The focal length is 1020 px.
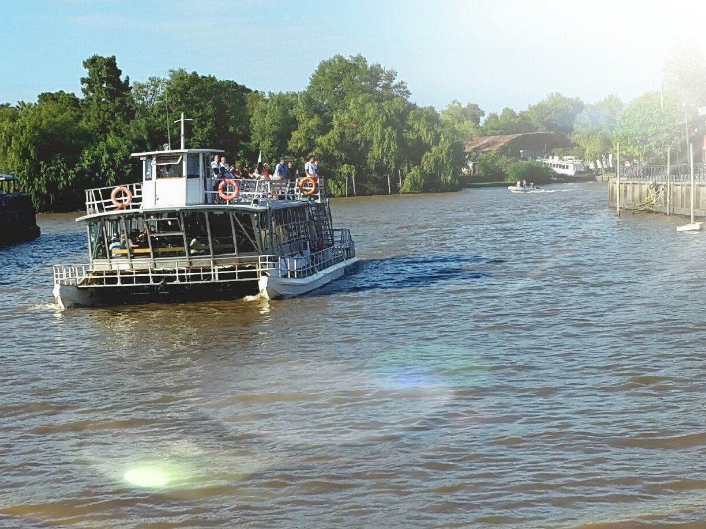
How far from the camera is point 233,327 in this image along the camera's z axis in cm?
2752

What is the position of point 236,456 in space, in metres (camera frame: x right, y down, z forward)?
(-1.77, 2.90, 15.33)

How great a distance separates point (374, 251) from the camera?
51.3 metres

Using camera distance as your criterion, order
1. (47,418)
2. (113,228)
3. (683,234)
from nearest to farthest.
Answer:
1. (47,418)
2. (113,228)
3. (683,234)

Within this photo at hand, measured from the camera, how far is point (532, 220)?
71.1 m

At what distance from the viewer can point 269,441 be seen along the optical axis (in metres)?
16.0

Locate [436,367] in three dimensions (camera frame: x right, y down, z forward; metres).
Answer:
(1.73, 2.12, 21.02)

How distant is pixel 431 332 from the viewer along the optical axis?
84.1 feet

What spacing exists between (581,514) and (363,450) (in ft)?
12.4

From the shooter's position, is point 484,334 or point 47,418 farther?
point 484,334

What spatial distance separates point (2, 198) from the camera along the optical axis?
237ft

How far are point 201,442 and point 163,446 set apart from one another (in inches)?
23.7

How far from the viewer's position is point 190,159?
31320mm

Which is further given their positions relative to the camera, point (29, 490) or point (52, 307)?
point (52, 307)

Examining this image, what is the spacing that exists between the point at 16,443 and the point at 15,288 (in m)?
24.3

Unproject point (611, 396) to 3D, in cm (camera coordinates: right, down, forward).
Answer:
(453, 232, 1796)

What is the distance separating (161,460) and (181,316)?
1461cm

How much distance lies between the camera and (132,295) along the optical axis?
30.9 meters

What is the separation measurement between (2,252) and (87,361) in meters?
40.8

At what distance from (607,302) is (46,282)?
23.3 metres

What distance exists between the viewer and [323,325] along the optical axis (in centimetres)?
2730

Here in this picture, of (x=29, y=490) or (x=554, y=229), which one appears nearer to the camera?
(x=29, y=490)

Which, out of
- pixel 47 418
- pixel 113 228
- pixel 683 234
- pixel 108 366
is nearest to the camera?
pixel 47 418
